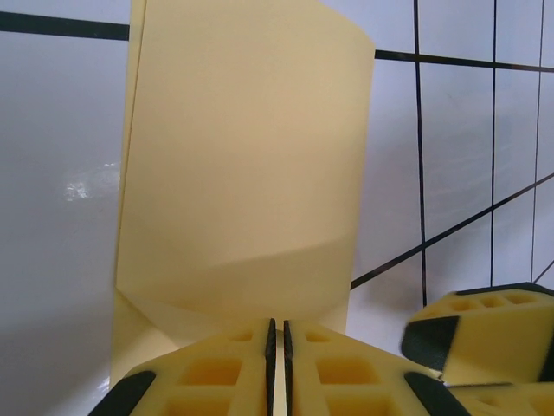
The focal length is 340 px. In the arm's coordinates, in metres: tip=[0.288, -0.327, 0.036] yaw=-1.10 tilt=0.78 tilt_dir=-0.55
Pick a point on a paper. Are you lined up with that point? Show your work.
Paper: at (242, 173)
Spot straight below the gripper: (228, 307)
Error right in the picture ≈ 0.006 m
Error up in the picture ≈ 0.044 m
Picture right, in the arm's axes = (cos(yaw), sin(yaw)) = (cos(-1.10), sin(-1.10)) = (0.454, -0.891)
Picture up, in the arm's axes = (-sin(yaw), cos(yaw)) = (0.891, 0.454)
Move = error right × picture right + error up × picture up = 0.006 × (0.454, -0.891) + 0.044 × (0.891, 0.454) = (0.042, 0.015) m
Goal = tip + move = (0.288, -0.327) + (0.042, 0.015) = (0.330, -0.312) m
Distance to move = √(0.042² + 0.015²) = 0.045 m
Lined up (within 0.02 m)? 0.045 ≥ 0.02, so no
